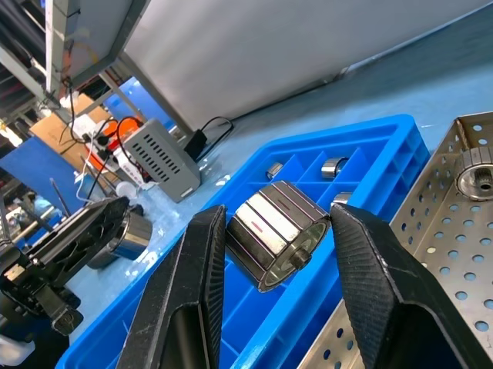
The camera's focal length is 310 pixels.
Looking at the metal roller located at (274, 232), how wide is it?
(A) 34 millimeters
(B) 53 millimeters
A
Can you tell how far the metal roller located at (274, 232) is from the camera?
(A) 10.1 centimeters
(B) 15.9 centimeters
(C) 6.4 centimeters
A
